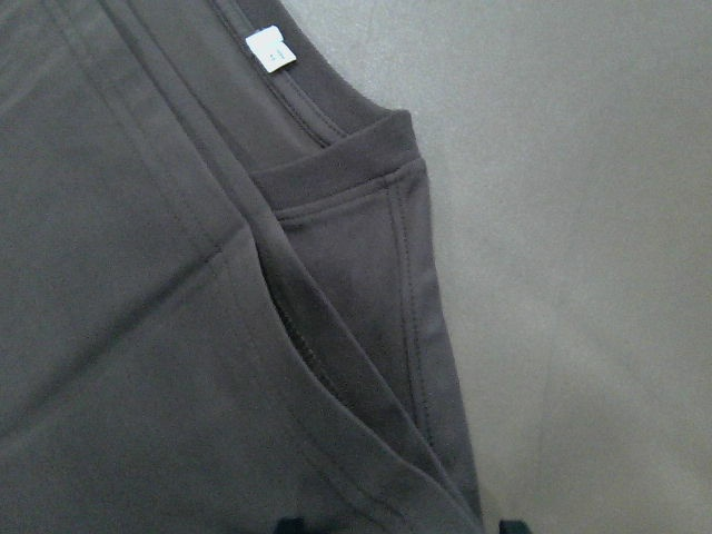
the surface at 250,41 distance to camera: 198 millimetres
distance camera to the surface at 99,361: 180 millimetres
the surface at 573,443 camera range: 155 millimetres
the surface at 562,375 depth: 160 millimetres
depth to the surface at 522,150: 177 millimetres
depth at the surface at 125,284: 185 millimetres
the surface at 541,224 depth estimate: 171 millimetres
